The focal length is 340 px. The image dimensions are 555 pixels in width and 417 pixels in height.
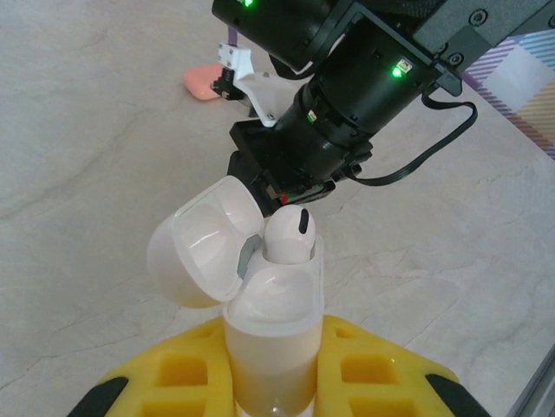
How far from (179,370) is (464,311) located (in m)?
0.354

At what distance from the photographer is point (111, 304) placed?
0.254 m

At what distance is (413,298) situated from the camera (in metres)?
0.333

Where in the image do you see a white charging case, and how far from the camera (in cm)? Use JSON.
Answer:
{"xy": [276, 321], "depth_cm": 6.5}

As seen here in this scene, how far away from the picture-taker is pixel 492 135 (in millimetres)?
556

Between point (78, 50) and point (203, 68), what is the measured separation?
14.5cm

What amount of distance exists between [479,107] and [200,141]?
0.516m

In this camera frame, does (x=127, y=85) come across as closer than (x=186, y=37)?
Yes

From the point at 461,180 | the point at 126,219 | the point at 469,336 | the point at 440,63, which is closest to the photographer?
the point at 440,63

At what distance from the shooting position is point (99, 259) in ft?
0.885

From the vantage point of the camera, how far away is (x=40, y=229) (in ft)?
0.883

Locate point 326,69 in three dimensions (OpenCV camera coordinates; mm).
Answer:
(32, -83, 201)

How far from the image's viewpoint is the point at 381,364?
6.6 cm

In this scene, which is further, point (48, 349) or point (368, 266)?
point (368, 266)

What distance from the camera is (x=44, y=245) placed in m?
0.264

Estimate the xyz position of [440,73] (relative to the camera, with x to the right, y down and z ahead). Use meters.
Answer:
(0.086, -0.070, 0.173)

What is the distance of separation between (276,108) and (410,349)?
23.9 cm

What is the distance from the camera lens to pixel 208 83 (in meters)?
0.398
